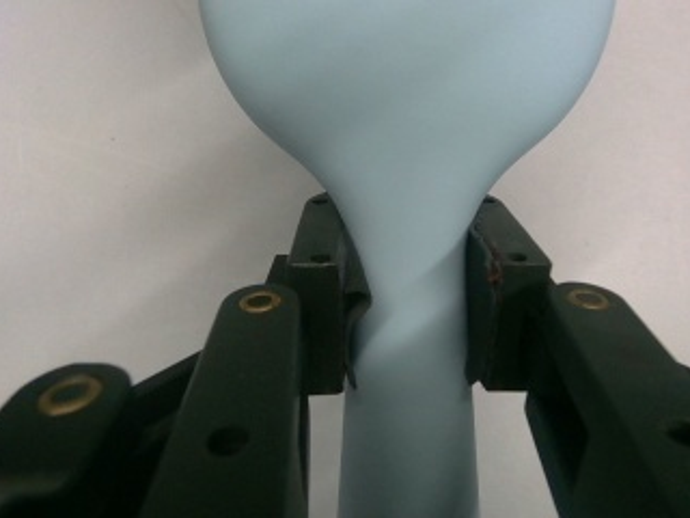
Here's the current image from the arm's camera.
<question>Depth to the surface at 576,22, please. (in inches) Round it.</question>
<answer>About 3 inches.</answer>
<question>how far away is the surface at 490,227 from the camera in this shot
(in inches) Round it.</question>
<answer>About 4 inches.</answer>
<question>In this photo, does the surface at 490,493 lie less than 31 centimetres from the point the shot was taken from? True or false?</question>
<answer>True.</answer>
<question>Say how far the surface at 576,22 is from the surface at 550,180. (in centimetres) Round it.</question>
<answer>About 10 centimetres.</answer>
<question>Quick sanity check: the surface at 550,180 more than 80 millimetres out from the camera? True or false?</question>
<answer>True.</answer>
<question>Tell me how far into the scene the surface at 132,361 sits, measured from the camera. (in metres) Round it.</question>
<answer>About 0.15 metres.</answer>
